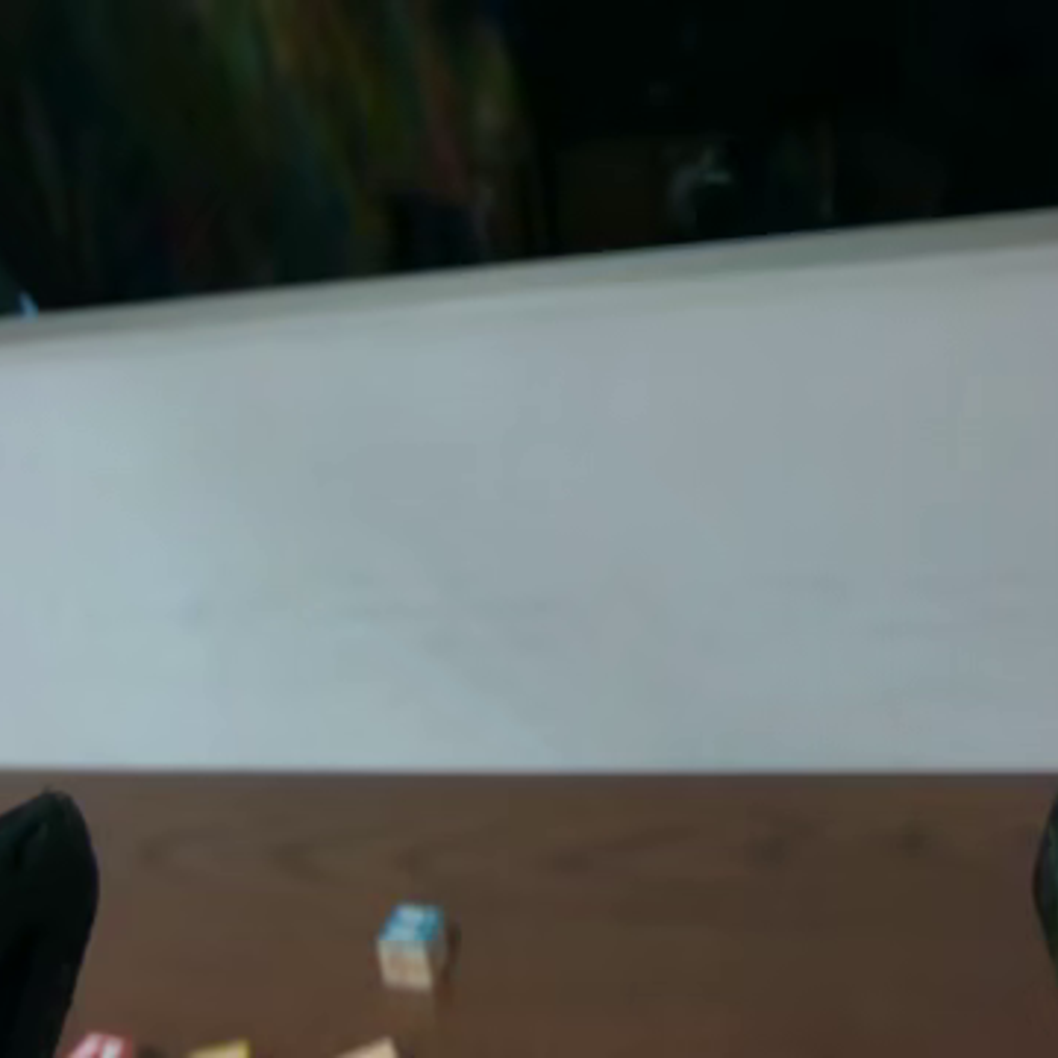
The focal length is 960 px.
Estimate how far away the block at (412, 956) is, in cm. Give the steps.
Physical size ~ 4.7 cm
Opposite edges: (412, 903), (412, 988)
Size in the image = 988 - 903 = 85 px
Depth = focal length * physical size / size in the image = 960 * 4.7 / 85 = 53.1 cm
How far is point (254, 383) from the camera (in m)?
0.671
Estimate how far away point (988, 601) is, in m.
0.635
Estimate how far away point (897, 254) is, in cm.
57.8
